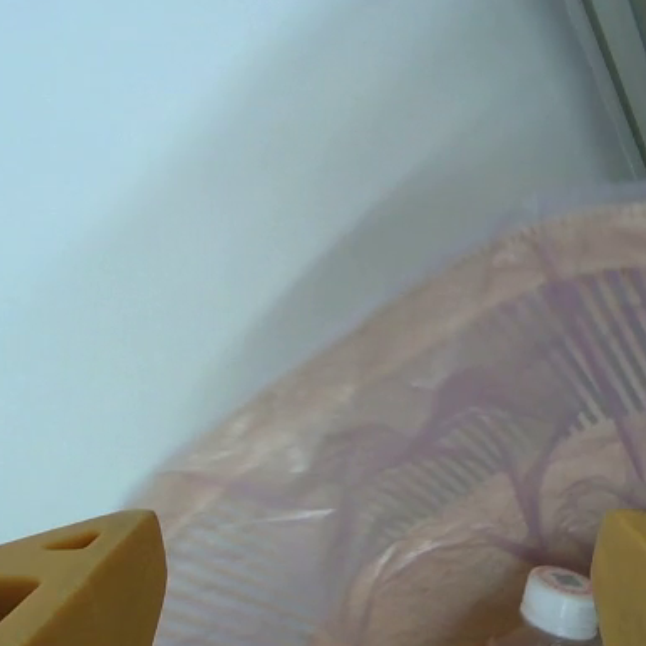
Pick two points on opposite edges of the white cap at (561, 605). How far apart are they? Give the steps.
Physical span ≈ 2.7 cm
Edges: (554, 634), (570, 571)
Apparent span = sqrt((570 - 554)^2 + (634 - 571)^2) = 65 px
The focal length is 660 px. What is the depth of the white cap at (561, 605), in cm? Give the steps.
Distance = focal length * physical span / apparent span = 660 * 2.7 / 65 = 27.4 cm
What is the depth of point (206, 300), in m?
0.37
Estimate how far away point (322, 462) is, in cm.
21.4
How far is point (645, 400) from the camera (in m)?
0.23
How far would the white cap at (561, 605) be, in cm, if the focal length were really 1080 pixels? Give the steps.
Distance = focal length * physical span / apparent span = 1080 * 2.7 / 65 = 44.9 cm
